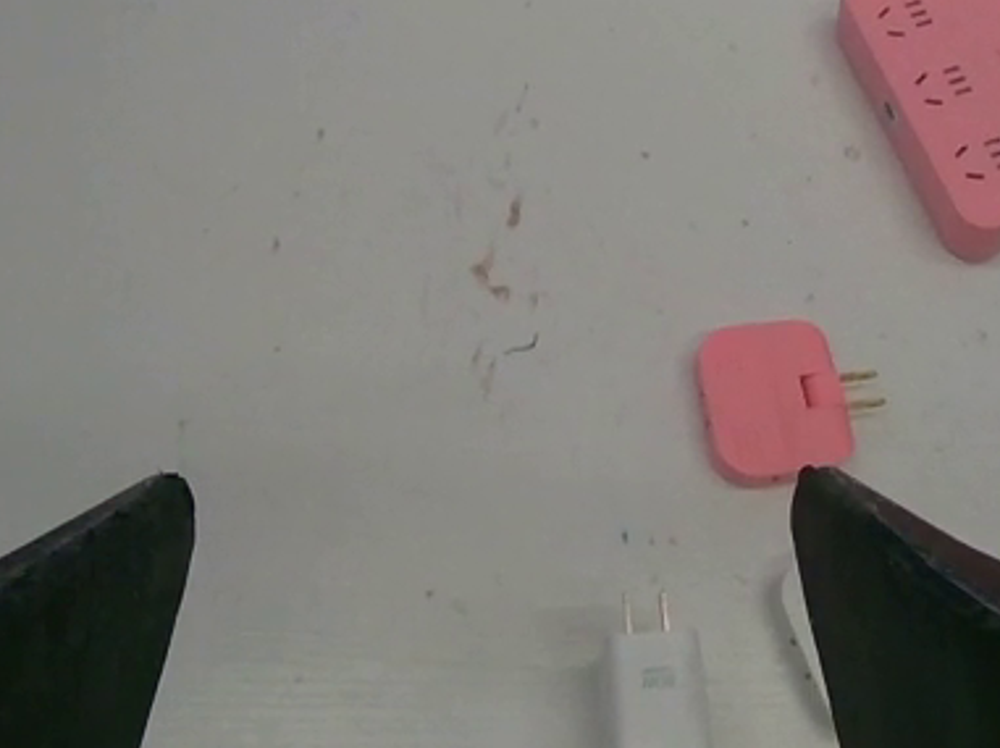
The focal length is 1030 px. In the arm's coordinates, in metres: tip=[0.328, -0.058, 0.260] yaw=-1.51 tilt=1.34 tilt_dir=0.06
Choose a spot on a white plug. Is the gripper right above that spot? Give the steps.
White plug: pixel (660, 683)
Spot straight below the gripper: (522, 715)
Error right in the image ≈ 0.044 m
Error up in the image ≈ 0.002 m
Image right, in the arm's axes = (cos(yaw), sin(yaw)) = (cos(-1.51), sin(-1.51)) = (0.061, -0.998)
Image up, in the arm's axes = (-sin(yaw), cos(yaw)) = (0.998, 0.061)
Move = error right × image right + error up × image up = 0.044 × (0.061, -0.998) + 0.002 × (0.998, 0.061) = (0.005, -0.044) m
Target = tip + move = (0.328, -0.058) + (0.005, -0.044) = (0.333, -0.102) m
Length of the move = √(0.005² + (-0.044)²) = 0.044 m
Lined up (within 0.02 m)? 0.044 ≥ 0.02, so no
